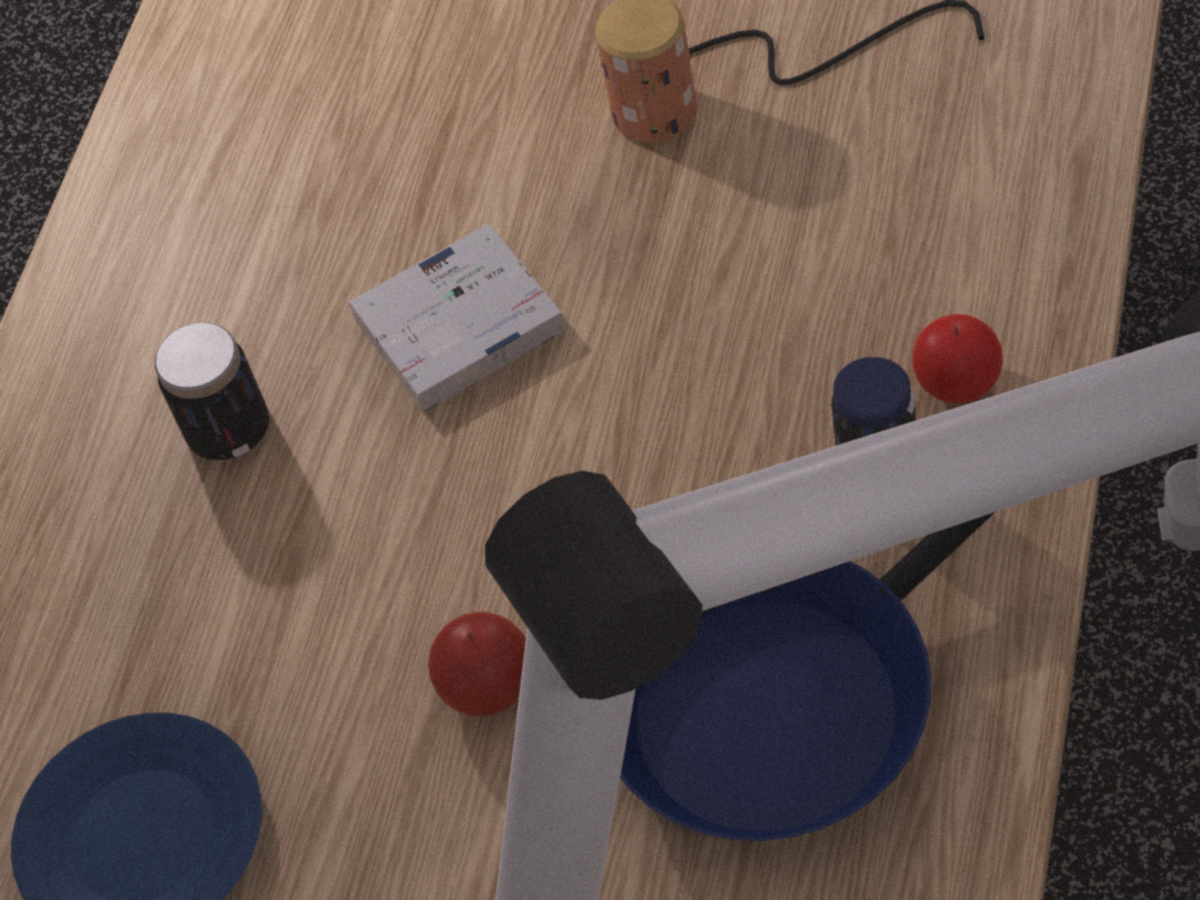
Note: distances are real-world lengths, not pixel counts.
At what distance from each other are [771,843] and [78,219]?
859mm

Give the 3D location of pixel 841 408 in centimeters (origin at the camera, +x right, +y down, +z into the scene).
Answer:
(17.3, -3.0, 175.1)

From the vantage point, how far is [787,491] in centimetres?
121.1

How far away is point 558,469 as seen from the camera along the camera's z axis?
1908mm

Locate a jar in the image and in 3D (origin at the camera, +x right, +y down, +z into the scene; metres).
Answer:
(211, 391), at (-0.300, -0.045, 1.886)

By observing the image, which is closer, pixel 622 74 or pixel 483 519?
pixel 483 519

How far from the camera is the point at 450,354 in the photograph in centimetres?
195.7

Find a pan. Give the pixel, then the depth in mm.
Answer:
(789, 703), 1758 mm

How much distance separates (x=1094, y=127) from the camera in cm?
202.9

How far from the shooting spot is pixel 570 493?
3.875 feet

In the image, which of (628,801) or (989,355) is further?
(989,355)

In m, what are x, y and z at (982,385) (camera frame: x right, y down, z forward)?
(0.290, -0.049, 1.853)

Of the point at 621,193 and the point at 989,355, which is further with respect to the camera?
the point at 621,193

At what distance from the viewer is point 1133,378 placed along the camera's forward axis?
1.296 meters

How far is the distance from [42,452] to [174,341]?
0.560 ft

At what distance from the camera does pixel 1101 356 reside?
189.7cm

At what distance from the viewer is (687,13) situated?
7.117 feet

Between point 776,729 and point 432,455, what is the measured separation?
14.70 inches

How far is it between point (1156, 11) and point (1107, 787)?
77.9cm
